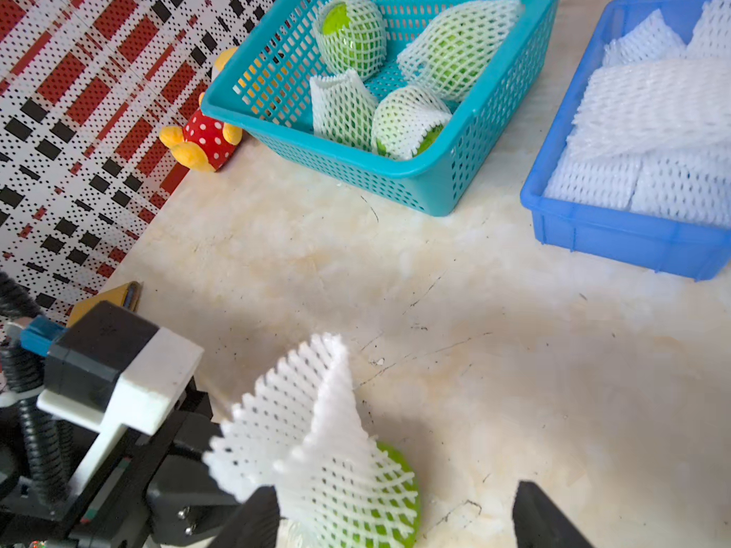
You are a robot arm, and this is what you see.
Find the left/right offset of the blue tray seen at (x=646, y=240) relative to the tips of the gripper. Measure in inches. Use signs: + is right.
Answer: 6.5
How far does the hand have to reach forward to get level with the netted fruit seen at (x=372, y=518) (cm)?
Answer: 7.2
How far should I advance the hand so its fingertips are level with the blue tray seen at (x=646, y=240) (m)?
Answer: 0.163
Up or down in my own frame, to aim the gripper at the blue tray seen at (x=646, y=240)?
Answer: up
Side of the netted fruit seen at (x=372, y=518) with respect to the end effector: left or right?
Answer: left
